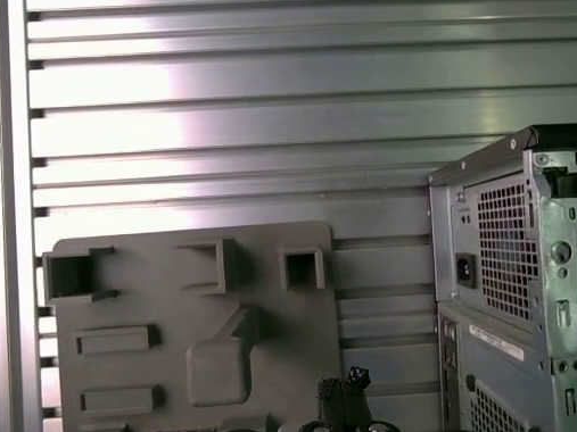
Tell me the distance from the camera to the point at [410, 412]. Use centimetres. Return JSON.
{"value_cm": 35.3}

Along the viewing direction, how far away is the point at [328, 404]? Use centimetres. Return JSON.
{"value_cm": 14.7}

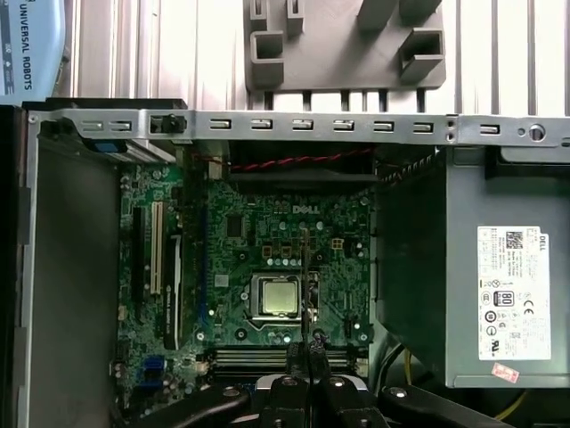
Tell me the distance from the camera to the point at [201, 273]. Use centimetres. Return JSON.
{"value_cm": 32.4}

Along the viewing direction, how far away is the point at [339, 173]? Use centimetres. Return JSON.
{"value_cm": 20.4}

